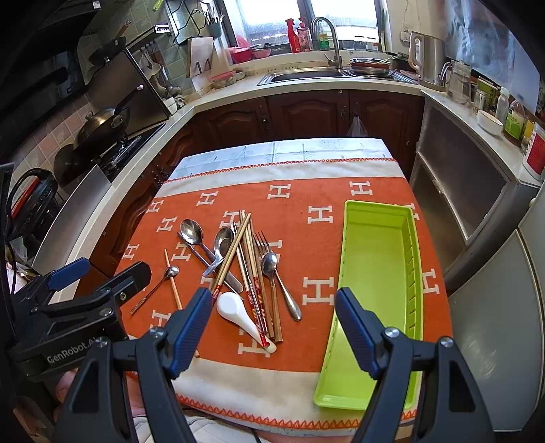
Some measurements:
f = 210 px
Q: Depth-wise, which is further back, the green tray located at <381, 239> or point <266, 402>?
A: It's the green tray located at <381, 239>.
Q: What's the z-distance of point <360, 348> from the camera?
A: That's 8.0 cm.
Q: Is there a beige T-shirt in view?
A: No
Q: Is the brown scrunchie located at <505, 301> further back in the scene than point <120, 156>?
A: I don't see the brown scrunchie anywhere in the frame.
